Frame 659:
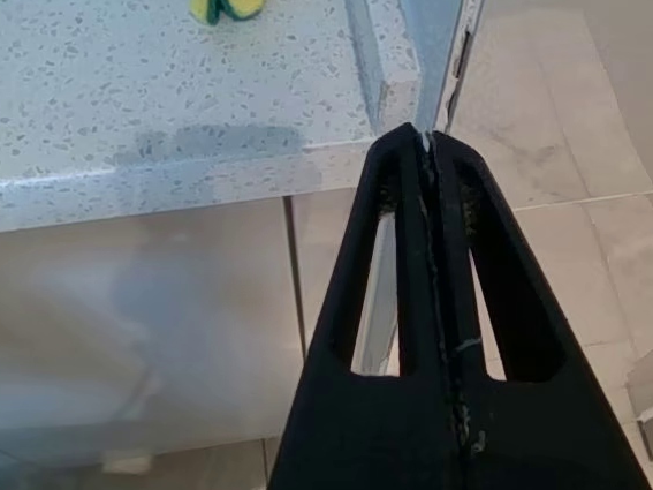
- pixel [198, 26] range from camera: 337 mm
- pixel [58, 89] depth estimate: 323 mm
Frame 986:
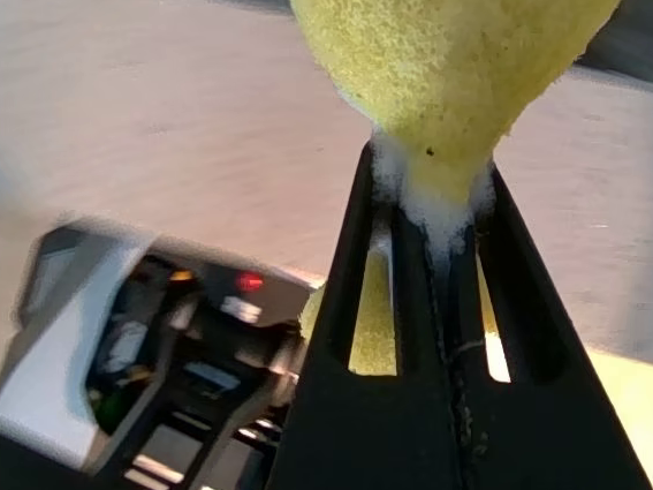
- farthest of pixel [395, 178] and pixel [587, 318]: pixel [587, 318]
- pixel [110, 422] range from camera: 1122 mm
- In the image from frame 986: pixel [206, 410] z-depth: 1035 mm
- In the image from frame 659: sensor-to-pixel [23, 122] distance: 317 mm
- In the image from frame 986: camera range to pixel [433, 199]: 102 mm
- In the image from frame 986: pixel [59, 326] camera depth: 1093 mm
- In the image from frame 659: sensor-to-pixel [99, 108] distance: 320 mm
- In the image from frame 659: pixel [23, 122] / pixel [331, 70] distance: 134 mm
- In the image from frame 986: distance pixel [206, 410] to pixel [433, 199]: 977 mm
